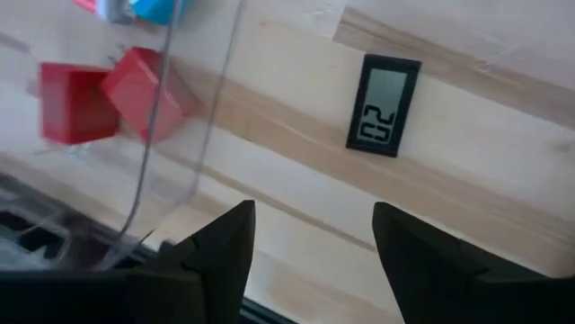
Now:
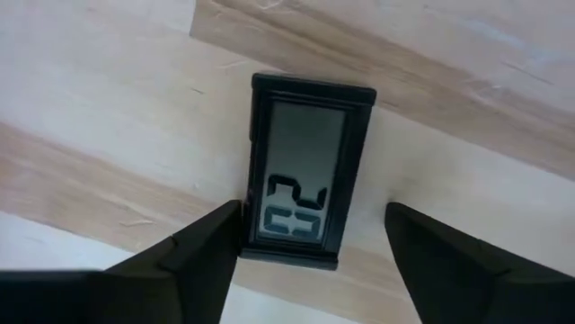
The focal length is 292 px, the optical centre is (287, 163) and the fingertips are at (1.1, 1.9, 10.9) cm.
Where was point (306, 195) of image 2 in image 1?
[384, 116]
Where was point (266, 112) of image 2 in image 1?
[367, 73]
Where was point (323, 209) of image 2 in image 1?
[392, 124]
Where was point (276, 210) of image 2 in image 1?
[367, 124]
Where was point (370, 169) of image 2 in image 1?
[420, 109]
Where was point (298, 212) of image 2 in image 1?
[378, 126]
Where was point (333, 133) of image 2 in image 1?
[400, 84]
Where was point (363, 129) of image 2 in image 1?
[414, 81]
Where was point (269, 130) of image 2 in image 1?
[368, 81]
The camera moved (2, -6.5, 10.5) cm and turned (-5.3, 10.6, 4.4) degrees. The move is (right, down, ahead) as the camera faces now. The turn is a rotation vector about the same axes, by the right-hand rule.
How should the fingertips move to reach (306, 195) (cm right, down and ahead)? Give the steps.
Same point in image 1: (384, 116)
Lens distortion: small
Without the rotation = (384, 116) rotated by (5.3, -10.6, -4.4) degrees = (323, 85)
Parallax in y = 85 - 195 = -110 px
Pixels from centre = 85 - 163 = -78 px
Depth = (focal length * move down - pixels from centre * move ahead) / parallax = (292 * (-6.5) - (-78) * 10.5) / (-110) = (-1898 - (-819)) / (-110) = -1079 / (-110) = 9.8 cm
Right of the camera = (x - centre x) * depth / focal length = (306 - 287) * 9.8 / 292 = 0.6 cm
Down from the camera = (y - centre y) * depth / focal length = (195 - 163) * 9.8 / 292 = 1.1 cm
From the fingertips = (right, down, depth) - fingertips = (0.6, 1.1, 9.8) - (1.1, 1.9, 10.9) = (-0.5, -0.8, -1.1) cm
Between the fingers? maybe
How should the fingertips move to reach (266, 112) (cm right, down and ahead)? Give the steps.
Same point in image 1: (367, 73)
Lens distortion: small
Without the rotation = (367, 73) rotated by (5.3, -10.6, -4.4) degrees = (305, 42)
Parallax in y = 42 - 112 = -70 px
Pixels from centre = 42 - 163 = -121 px
Depth = (focal length * move down - pixels from centre * move ahead) / parallax = (292 * (-6.5) - (-121) * 10.5) / (-70) = (-1898 - (-1270.5)) / (-70) = -627.5 / (-70) = 9.0 cm
Right of the camera = (x - centre x) * depth / focal length = (266 - 287) * 9.0 / 292 = -0.6 cm
Down from the camera = (y - centre y) * depth / focal length = (112 - 163) * 9.0 / 292 = -1.6 cm
From the fingertips = (right, down, depth) - fingertips = (-0.6, -1.6, 9.0) - (1.1, 1.9, 10.9) = (-1.7, -3.5, -1.9) cm
Between the fingers? no
